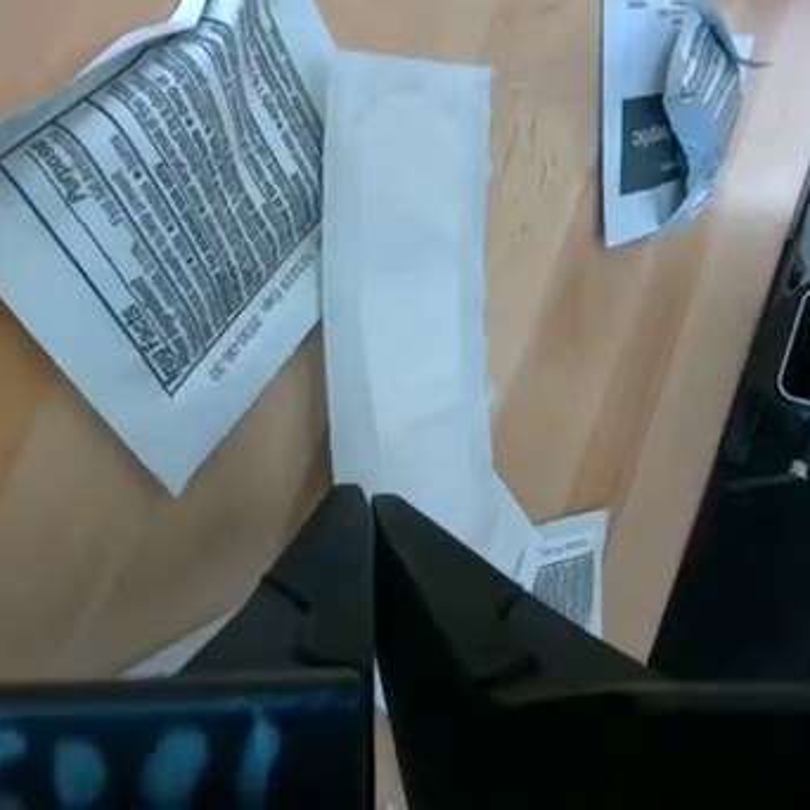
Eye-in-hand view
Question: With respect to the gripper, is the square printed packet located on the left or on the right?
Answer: Left, no doubt.

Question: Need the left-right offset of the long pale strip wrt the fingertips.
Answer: Probably 0.005 meters right.

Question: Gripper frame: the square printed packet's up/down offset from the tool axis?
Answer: Estimate: 0.047 meters up.

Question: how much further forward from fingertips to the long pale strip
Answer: Around 0.021 meters forward.

